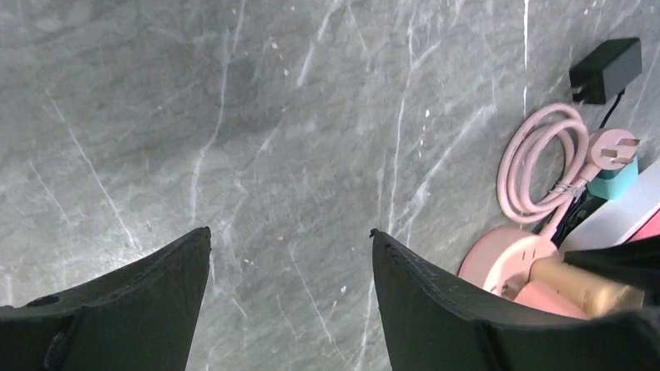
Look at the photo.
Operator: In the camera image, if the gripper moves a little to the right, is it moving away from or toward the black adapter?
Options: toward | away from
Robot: toward
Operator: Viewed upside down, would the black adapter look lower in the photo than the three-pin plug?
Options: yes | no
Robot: yes
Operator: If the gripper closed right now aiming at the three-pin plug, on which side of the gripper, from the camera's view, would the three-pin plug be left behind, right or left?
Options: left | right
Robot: right
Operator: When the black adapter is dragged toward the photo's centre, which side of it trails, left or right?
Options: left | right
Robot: right
